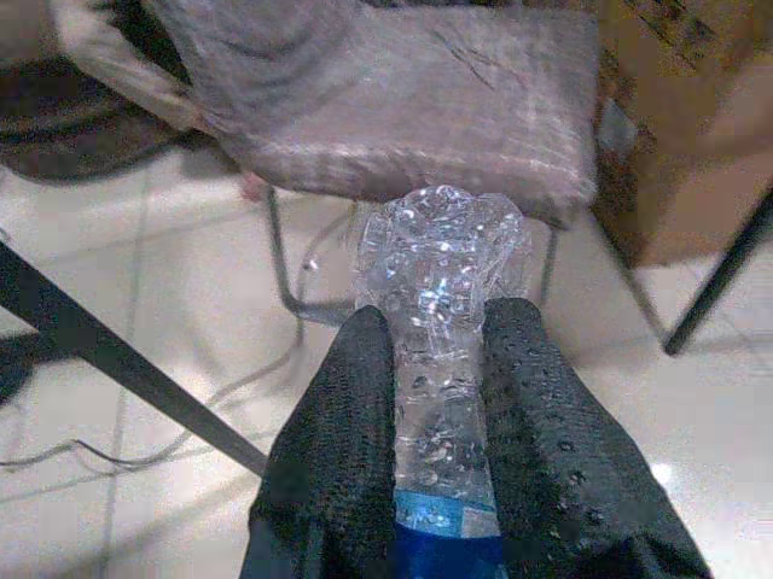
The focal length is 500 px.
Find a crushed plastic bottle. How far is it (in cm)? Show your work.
Location: (441, 250)
Edge pixels: (412, 528), (450, 186)
Apparent size = sqrt((450 - 412)^2 + (528 - 186)^2) = 344 px
Real size: about 7.5 cm
Depth = focal length * real size / apparent size = 500 * 7.5 / 344 = 10.9 cm
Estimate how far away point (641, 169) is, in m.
0.816
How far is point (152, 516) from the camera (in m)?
0.751
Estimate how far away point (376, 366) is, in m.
0.082
